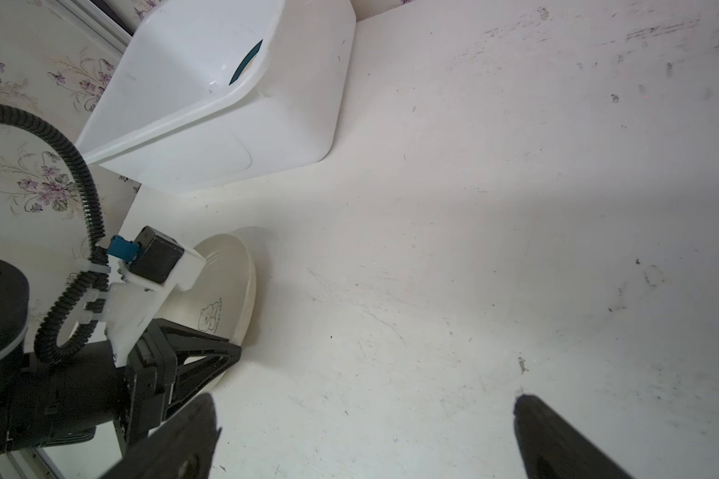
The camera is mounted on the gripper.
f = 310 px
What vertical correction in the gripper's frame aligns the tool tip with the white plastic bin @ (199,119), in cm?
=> 4.3 up
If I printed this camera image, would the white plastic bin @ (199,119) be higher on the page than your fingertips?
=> yes
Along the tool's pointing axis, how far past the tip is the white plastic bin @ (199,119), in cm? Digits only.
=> 29.2
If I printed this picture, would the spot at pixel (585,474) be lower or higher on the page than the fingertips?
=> lower
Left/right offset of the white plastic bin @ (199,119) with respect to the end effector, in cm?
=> 17.9 to the left
